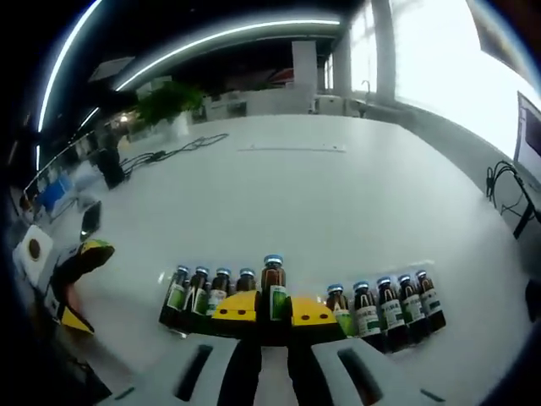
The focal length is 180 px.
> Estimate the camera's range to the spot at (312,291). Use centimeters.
Approximately 15.8 centimeters.
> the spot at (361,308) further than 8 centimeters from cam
yes
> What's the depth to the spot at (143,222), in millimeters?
258 millimeters or so.
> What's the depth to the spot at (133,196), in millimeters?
340 millimeters or so.
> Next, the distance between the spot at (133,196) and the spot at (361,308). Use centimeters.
49.8 centimeters
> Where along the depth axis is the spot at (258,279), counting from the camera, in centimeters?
About 17.2 centimeters.
